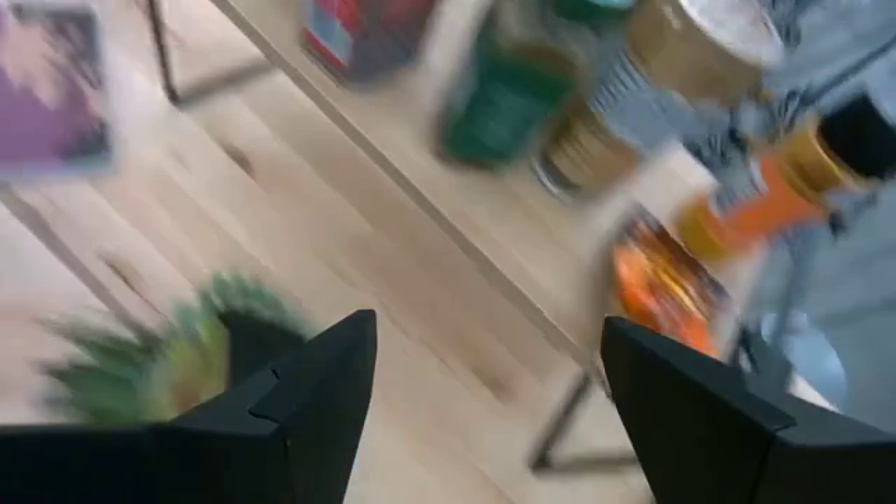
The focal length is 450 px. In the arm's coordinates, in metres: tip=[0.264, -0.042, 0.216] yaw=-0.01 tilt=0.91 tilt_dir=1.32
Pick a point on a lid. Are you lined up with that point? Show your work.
Lid: at (857, 132)
Where the gripper would land if it went straight down: (364, 443)
Gap right in the image ≈ 0.180 m
Gap up in the image ≈ 0.112 m
Image right, in the arm's axes = (cos(yaw), sin(yaw)) = (cos(-0.01), sin(-0.01)) = (1.000, -0.010)
Image up, in the arm's axes = (-sin(yaw), cos(yaw)) = (0.010, 1.000)
Move = gap right × image right + gap up × image up = 0.180 × (1.000, -0.010) + 0.112 × (0.010, 1.000) = (0.181, 0.110) m
New position = tip + move = (0.264, -0.042) + (0.181, 0.110) = (0.445, 0.068) m
Distance to move = √(0.181² + 0.110²) = 0.212 m
Lined up (within 0.02 m)? 0.212 ≥ 0.02, so no
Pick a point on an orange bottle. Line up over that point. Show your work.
Orange bottle: at (832, 160)
Where the gripper would land if it went straight down: (364, 443)
Gap right in the image ≈ 0.178 m
Gap up in the image ≈ 0.106 m
Image right, in the arm's axes = (cos(yaw), sin(yaw)) = (cos(-0.01), sin(-0.01)) = (1.000, -0.010)
Image up, in the arm's axes = (-sin(yaw), cos(yaw)) = (0.010, 1.000)
Move = gap right × image right + gap up × image up = 0.178 × (1.000, -0.010) + 0.106 × (0.010, 1.000) = (0.179, 0.104) m
New position = tip + move = (0.264, -0.042) + (0.179, 0.104) = (0.443, 0.062) m
Distance to move = √(0.179² + 0.104²) = 0.207 m
Already lined up (within 0.02 m)? 0.207 ≥ 0.02, so no
